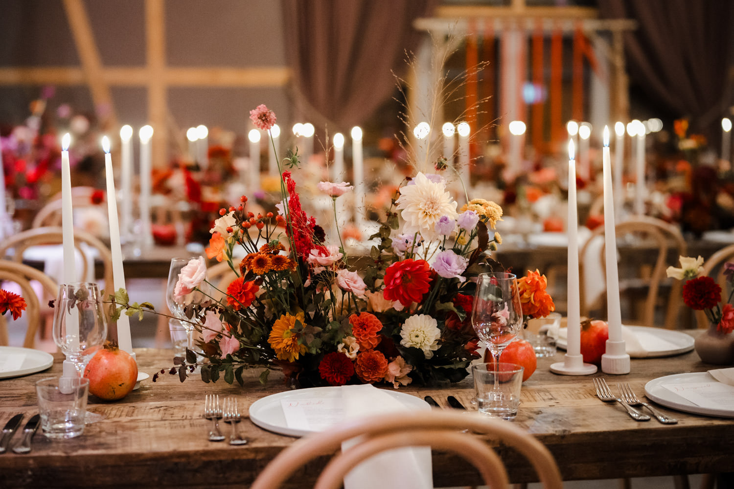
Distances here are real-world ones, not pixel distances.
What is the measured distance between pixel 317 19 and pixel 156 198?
225 cm

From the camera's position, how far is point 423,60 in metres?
5.96

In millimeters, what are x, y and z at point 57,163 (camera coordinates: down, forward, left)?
(-493, 4520, 1881)

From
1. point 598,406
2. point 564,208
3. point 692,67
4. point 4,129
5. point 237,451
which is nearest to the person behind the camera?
point 237,451

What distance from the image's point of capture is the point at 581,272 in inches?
111

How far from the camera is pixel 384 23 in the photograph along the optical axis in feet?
19.1

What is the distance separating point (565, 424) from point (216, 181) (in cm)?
231

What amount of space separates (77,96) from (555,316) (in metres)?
4.89

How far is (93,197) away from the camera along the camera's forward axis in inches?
119

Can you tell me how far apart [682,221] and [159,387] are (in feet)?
8.44

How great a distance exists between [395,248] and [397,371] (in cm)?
21

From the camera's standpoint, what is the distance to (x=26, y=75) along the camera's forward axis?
5500 millimetres

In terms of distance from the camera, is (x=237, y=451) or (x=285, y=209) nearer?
(x=237, y=451)

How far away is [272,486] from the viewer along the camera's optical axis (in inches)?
26.6

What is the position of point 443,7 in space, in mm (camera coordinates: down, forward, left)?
(-1900, 5938, -613)

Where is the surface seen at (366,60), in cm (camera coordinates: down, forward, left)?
(-143, 580, 0)

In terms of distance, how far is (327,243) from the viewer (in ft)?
4.21

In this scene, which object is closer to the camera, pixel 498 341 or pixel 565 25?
pixel 498 341

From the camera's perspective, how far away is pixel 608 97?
6.12 m

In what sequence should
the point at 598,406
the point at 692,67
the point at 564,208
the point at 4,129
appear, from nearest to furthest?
the point at 598,406
the point at 564,208
the point at 4,129
the point at 692,67

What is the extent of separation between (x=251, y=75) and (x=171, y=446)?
5.05m

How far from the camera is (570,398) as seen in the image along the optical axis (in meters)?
1.23

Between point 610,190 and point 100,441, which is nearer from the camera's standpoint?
point 100,441
